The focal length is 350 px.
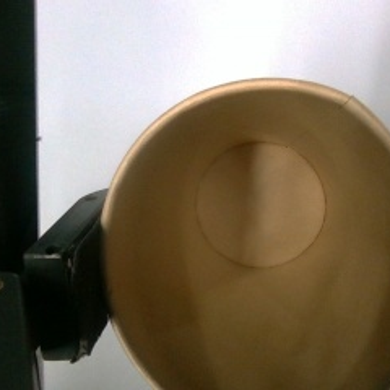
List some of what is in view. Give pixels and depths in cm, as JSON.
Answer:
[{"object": "empty cup", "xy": [262, 244], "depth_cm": 14.2}]

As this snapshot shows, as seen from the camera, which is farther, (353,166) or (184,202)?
(184,202)

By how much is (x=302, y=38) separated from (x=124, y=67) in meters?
0.102

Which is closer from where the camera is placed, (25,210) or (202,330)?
(202,330)

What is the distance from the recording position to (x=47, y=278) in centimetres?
6.6

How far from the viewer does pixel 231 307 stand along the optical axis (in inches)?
4.00

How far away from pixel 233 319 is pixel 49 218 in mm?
173

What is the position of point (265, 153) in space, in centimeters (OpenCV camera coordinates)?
(2.6, -1.5, 13.0)

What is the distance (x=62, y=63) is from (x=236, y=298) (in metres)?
0.178

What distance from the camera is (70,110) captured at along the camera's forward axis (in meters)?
0.218

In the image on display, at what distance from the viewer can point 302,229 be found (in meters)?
0.135

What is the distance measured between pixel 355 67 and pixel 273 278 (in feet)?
0.419

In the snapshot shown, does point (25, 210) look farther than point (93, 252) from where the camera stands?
Yes

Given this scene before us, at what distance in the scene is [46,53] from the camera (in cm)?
21.5

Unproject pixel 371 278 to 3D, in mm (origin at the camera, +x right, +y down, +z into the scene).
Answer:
(40, 19, 79)

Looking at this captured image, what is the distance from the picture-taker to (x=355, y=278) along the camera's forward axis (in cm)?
8.5

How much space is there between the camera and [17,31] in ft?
0.698

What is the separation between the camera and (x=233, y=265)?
0.140 m
